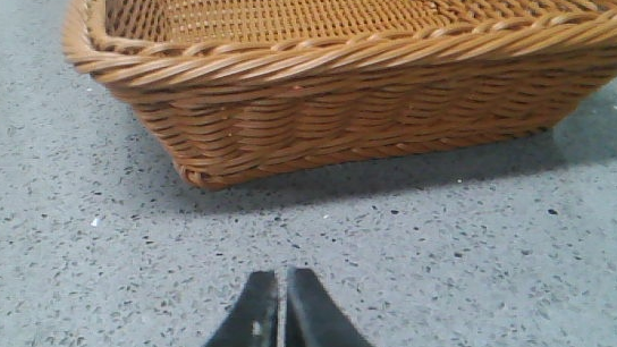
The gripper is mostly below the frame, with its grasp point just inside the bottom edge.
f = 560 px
left or right from the gripper to the brown basket at 346,99 = right
Image vertical correction to aim the gripper at the brown basket at 346,99 = up
the brown basket at 346,99 axial distance ahead of gripper = 8.9 cm
